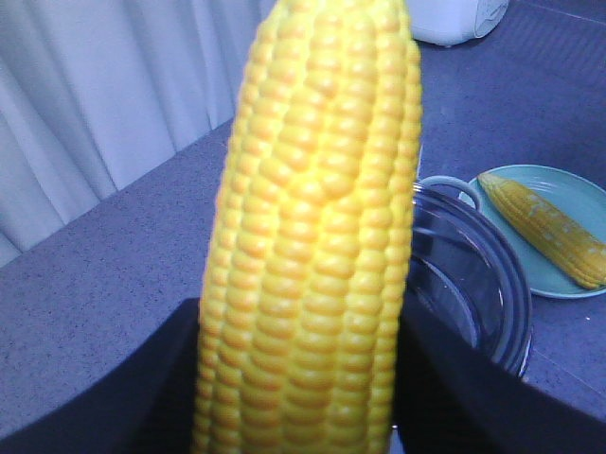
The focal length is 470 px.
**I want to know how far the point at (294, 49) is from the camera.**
Somewhere near 0.093 meters.

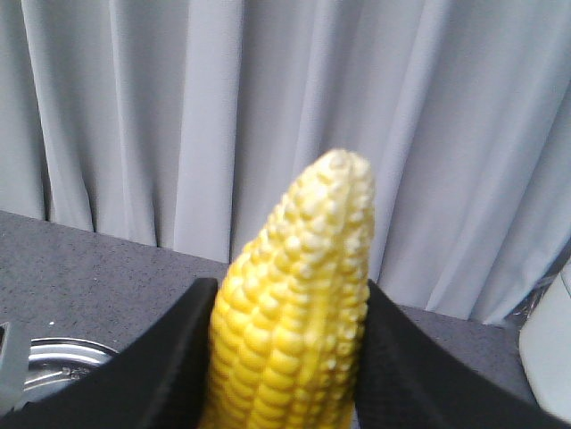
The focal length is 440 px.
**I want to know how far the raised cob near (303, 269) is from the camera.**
Somewhere near 0.089 meters.

